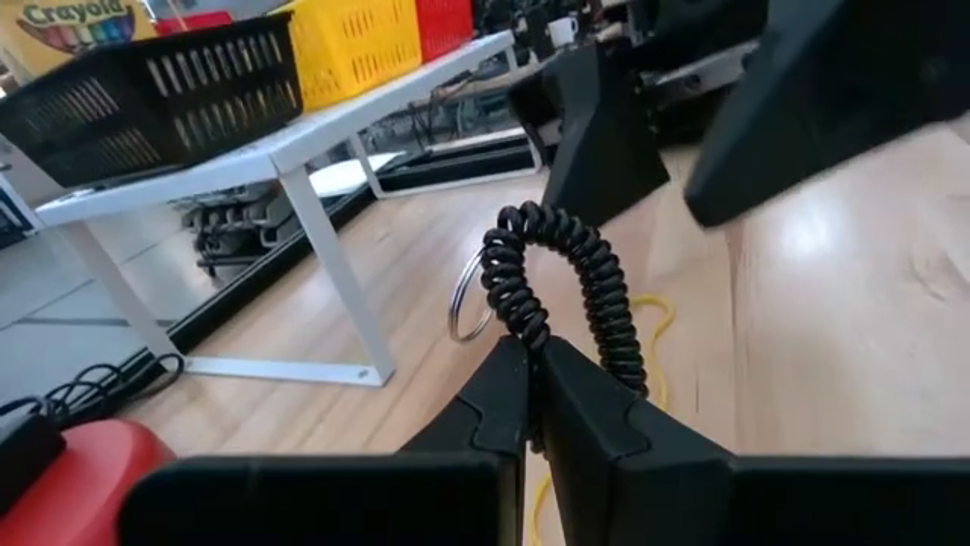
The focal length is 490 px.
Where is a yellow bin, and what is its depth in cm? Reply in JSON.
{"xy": [355, 37], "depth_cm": 29.6}
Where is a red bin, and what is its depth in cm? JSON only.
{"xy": [435, 31], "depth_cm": 38.4}
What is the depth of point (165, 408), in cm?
32.4
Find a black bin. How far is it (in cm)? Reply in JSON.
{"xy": [159, 100], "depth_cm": 21.6}
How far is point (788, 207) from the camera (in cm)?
31.0
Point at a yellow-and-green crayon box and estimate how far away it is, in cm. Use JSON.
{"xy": [52, 29], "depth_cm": 25.9}
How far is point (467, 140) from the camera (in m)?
0.639
